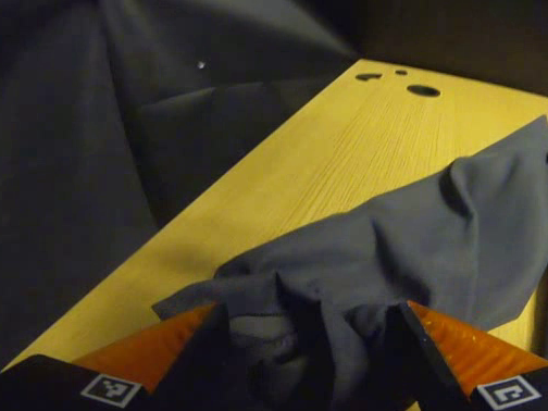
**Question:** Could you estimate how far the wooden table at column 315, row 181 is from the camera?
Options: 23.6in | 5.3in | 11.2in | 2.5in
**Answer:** 11.2in

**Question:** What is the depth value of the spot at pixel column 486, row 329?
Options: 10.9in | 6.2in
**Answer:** 6.2in

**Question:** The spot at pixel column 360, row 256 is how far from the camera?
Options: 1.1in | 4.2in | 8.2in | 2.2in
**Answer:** 8.2in

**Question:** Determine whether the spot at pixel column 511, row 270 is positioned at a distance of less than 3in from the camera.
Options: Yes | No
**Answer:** No

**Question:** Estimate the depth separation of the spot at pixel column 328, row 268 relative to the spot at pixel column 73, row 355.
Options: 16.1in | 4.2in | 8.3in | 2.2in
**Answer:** 2.2in

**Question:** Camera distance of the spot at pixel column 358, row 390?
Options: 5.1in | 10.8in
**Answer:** 5.1in

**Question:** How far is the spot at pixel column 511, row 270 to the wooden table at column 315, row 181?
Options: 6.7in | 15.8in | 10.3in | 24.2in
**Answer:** 6.7in

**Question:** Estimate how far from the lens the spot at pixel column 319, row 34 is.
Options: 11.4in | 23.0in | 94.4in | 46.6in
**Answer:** 23.0in

